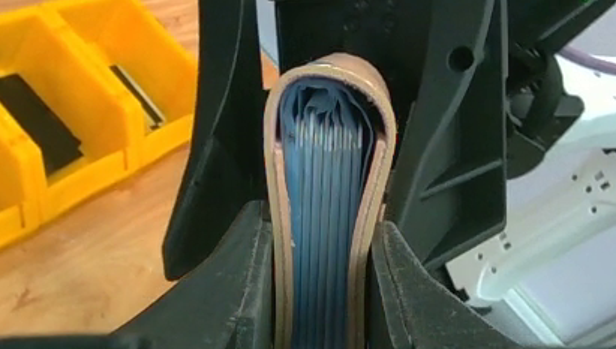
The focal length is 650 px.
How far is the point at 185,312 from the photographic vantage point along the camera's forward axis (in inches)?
3.50

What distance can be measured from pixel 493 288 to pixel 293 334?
0.587 m

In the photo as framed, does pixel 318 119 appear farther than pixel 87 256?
No

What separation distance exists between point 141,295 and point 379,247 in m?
0.516

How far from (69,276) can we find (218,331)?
20.75 inches

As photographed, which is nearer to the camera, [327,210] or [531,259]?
[327,210]

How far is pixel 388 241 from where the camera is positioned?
0.121m

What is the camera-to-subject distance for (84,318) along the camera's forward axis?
554mm

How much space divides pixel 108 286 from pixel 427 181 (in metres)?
0.455

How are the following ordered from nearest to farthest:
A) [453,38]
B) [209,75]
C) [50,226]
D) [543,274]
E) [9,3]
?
[453,38] → [209,75] → [50,226] → [9,3] → [543,274]

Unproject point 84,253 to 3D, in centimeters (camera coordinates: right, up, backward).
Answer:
(-19.8, -7.0, -58.8)

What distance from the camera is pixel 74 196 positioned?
0.577 meters

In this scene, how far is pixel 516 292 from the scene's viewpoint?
95.5 cm

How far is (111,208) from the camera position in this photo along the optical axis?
0.632 m

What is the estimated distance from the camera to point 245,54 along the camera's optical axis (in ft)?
0.764

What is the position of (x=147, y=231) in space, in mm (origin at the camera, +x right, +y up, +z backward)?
(-156, -55, -643)

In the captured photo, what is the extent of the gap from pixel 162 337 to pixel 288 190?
0.165 feet

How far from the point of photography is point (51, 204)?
0.553 metres

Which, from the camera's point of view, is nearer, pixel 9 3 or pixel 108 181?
pixel 108 181

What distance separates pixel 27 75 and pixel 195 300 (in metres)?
0.625

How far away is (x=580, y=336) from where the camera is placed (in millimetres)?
949

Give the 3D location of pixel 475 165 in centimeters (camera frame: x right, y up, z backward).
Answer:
(5.7, 0.3, -21.7)

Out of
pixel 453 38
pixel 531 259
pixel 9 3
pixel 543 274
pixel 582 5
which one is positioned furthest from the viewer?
pixel 543 274
